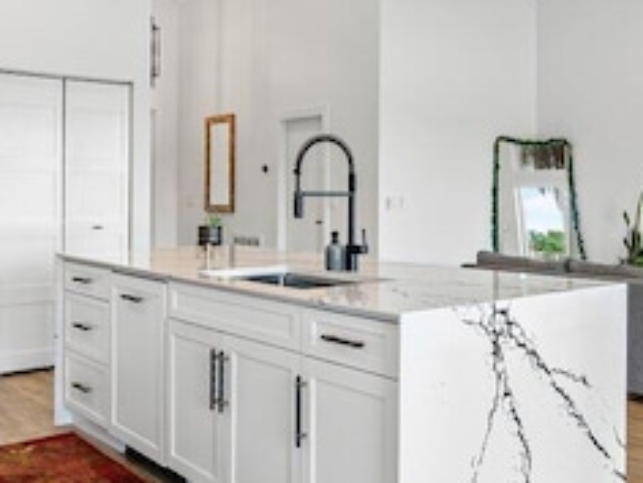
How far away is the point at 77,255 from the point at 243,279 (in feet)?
4.77

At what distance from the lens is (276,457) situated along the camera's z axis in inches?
106

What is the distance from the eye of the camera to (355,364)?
2338mm

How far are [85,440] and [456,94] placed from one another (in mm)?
4924

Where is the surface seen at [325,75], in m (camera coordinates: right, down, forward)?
(0.07, -1.55, 7.86)

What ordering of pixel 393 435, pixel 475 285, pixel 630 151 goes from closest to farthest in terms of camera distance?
pixel 393 435, pixel 475 285, pixel 630 151

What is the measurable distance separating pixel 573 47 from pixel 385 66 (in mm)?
2242

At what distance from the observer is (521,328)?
2476 millimetres

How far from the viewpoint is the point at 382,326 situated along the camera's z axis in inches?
88.2

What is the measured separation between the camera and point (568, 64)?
8.34 metres

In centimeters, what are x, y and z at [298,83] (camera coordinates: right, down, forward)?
(-19, -153, 819)

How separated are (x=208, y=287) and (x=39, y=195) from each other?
3.34 metres

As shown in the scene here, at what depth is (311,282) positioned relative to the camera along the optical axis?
131 inches

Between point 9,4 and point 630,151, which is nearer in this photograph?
point 9,4

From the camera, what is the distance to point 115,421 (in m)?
3.89

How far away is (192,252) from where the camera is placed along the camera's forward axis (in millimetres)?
4371

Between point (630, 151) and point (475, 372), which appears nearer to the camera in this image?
point (475, 372)

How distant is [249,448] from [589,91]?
21.0 ft

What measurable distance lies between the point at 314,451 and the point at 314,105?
5801 mm

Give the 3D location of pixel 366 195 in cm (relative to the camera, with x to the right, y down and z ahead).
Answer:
(42, -41, 743)

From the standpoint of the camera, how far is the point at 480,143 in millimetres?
8181

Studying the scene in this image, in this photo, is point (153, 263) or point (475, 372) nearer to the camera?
point (475, 372)

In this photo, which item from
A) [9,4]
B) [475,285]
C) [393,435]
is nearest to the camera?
[393,435]
